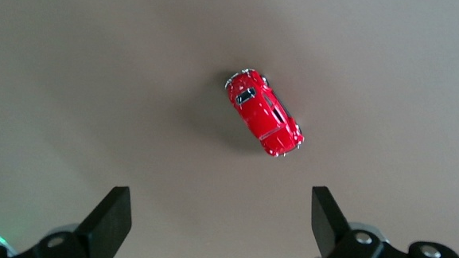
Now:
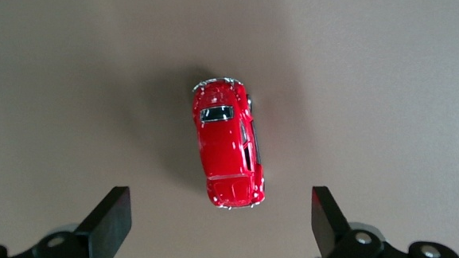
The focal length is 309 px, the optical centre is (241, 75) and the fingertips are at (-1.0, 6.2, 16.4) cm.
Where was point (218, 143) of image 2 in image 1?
[255, 114]
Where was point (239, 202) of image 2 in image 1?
[288, 148]
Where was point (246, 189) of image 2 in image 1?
[288, 137]
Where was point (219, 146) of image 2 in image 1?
[257, 116]
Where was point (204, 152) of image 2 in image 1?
[249, 125]
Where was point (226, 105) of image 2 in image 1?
[249, 87]
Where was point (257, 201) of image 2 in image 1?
[298, 142]
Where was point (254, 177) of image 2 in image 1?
[289, 126]
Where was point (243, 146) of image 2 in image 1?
[271, 108]
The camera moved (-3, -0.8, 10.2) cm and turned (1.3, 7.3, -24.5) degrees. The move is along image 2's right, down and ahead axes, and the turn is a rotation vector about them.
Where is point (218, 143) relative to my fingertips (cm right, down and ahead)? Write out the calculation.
In image 1: (255, 114)
Lens distortion: small
Without the rotation = (255, 114) rotated by (-1.3, -7.3, 24.5) degrees = (198, 115)
Parallax in y = 115 - 143 = -28 px
Pixels from centre = 115 - 75 = 40 px
Depth = (focal length * move down - pixels from centre * move ahead) / parallax = (309 * (-0.8) - 40 * 10.2) / (-28) = (-247.2 - 408) / (-28) = -655.2 / (-28) = 23.4 cm
Right of the camera = (x - centre x) * depth / focal length = (218 - 241) * 23.4 / 309 = -1.7 cm
Down from the camera = (y - centre y) * depth / focal length = (143 - 75) * 23.4 / 309 = 5.1 cm
From the fingertips = (right, down, depth) - fingertips = (-1.7, 5.1, 23.4) - (-1.0, 6.2, 16.4) = (-0.7, -1.1, 7.0) cm
Would the fingertips close on that exact spot? no
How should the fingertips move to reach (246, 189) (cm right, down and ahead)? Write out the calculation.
In image 1: (288, 137)
Lens distortion: small
Without the rotation = (288, 137) rotated by (-1.3, -7.3, 24.5) degrees = (218, 149)
Parallax in y = 149 - 189 = -40 px
Pixels from centre = 149 - 75 = 74 px
Depth = (focal length * move down - pixels from centre * move ahead) / parallax = (309 * (-0.8) - 74 * 10.2) / (-40) = (-247.2 - 754.8) / (-40) = -1002 / (-40) = 25.1 cm
Right of the camera = (x - centre x) * depth / focal length = (246 - 241) * 25.1 / 309 = 0.4 cm
Down from the camera = (y - centre y) * depth / focal length = (189 - 75) * 25.1 / 309 = 9.3 cm
From the fingertips = (right, down, depth) - fingertips = (0.4, 9.3, 25.1) - (-1.0, 6.2, 16.4) = (1.4, 3.1, 8.7) cm
Would the fingertips close on that exact spot? no
